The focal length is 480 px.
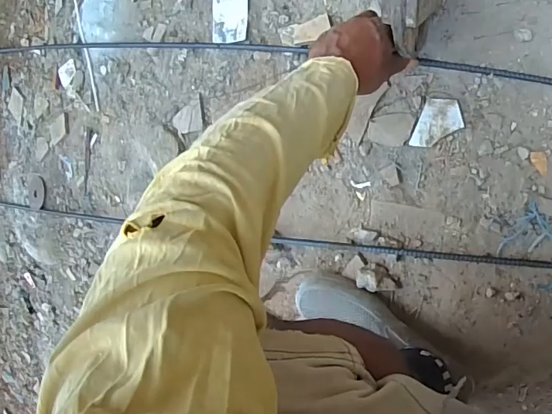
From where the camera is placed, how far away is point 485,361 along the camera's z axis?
0.57 meters

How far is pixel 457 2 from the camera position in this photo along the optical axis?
19.47 inches

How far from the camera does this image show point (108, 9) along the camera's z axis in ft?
2.47

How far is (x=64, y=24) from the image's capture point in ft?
2.76

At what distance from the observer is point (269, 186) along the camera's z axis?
0.983 ft

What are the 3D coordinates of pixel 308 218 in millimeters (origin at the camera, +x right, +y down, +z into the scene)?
(45, 16, 655)

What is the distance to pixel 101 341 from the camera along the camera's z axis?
19.6 cm

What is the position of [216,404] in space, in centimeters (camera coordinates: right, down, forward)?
(-2.8, 7.5, 17.5)

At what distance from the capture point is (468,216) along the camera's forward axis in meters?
0.54

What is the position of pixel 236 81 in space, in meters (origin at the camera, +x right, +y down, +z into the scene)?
(-0.062, -0.172, 0.660)

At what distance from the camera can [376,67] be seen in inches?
17.50

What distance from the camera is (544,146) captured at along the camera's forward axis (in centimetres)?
47.9
